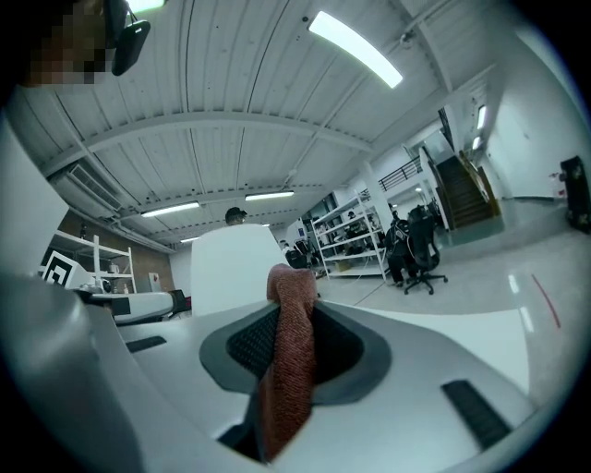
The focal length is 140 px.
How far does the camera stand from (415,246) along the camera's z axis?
1.479 metres

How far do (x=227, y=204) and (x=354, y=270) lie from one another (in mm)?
3928

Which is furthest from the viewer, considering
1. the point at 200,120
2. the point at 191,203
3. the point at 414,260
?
the point at 191,203

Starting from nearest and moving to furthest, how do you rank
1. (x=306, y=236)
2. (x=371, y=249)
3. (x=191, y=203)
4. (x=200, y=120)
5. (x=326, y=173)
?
(x=200, y=120) → (x=191, y=203) → (x=371, y=249) → (x=326, y=173) → (x=306, y=236)

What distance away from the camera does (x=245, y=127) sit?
5.449ft

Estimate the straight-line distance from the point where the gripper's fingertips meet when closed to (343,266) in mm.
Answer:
4081

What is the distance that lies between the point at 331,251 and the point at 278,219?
239.1 cm

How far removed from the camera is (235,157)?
216.0 cm

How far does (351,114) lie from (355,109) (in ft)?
0.336

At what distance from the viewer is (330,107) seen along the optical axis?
1.635 meters

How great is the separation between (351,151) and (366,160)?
40.8 centimetres

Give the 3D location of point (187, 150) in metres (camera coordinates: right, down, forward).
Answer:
(-1.666, -1.249, 1.620)

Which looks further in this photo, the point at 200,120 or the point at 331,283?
the point at 331,283

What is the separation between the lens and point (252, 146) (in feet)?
6.740

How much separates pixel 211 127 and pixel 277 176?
1.871m

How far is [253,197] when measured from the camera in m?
2.969

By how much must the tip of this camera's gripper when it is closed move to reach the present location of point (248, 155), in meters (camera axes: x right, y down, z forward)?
(-0.850, -1.413, 2.126)

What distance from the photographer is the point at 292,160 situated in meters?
2.721

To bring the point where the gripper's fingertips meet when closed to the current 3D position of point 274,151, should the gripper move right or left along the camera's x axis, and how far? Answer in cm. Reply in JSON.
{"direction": "left", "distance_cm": 40.2}

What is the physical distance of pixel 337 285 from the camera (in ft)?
10.668

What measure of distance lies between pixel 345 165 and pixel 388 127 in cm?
141.6

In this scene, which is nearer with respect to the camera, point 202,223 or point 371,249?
point 371,249

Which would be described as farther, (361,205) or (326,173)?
(326,173)

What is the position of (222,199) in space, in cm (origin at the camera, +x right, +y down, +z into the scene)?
(-174.6, -76.2, 297.6)

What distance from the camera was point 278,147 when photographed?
7.407 ft

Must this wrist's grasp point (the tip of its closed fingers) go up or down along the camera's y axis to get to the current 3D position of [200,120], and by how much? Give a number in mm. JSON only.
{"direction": "up", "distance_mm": 1317}

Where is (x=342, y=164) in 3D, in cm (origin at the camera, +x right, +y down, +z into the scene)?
(118.8, -175.5, 335.3)
